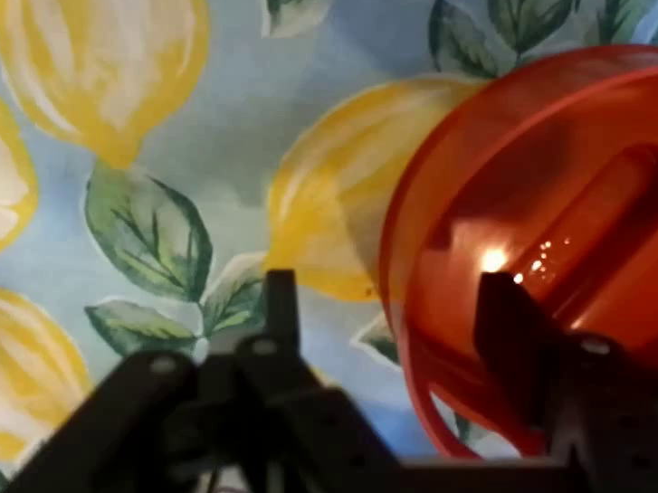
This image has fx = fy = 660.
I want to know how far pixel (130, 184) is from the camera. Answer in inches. 8.5 inches.
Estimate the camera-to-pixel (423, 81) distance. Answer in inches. 8.2 inches.
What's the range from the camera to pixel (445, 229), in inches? 8.5 inches.
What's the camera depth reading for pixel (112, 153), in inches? 8.4 inches.
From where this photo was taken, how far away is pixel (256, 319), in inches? 9.0 inches.
